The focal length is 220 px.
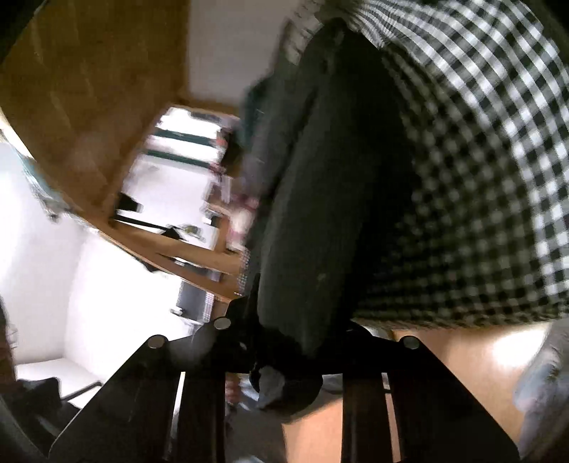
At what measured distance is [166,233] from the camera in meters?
1.217

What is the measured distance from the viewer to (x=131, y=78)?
748 mm

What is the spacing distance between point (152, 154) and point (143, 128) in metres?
1.809

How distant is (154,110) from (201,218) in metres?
1.607

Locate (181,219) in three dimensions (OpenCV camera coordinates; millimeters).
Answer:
(-1325, -165, 2547)

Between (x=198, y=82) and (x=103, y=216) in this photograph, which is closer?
(x=103, y=216)

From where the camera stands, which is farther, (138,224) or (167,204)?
(167,204)

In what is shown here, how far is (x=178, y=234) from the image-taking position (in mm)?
1256

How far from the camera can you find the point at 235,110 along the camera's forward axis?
161.5cm

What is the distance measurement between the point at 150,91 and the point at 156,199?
5.899 ft

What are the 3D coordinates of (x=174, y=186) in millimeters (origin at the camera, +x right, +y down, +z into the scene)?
(-1503, -619, 2629)

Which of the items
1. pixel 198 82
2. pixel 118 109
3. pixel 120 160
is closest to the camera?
pixel 118 109

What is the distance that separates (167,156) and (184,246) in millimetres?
2141

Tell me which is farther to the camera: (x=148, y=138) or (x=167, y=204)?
(x=167, y=204)

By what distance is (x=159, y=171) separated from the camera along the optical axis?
2636 millimetres

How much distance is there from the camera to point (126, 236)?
1048 mm

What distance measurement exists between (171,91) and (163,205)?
5.355 feet

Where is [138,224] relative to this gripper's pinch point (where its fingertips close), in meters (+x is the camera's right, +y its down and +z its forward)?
(-0.975, -0.088, 1.083)

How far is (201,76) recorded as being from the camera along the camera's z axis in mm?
1297

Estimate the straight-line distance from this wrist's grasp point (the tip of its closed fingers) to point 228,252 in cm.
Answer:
113.9

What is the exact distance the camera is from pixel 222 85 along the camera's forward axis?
4.561ft

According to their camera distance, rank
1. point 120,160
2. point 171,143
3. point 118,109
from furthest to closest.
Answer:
point 171,143 → point 120,160 → point 118,109

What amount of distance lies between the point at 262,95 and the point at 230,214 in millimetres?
748

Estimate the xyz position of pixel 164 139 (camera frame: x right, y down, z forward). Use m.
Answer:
(-1.546, -1.178, 2.291)

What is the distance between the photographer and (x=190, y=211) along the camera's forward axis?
8.538 ft
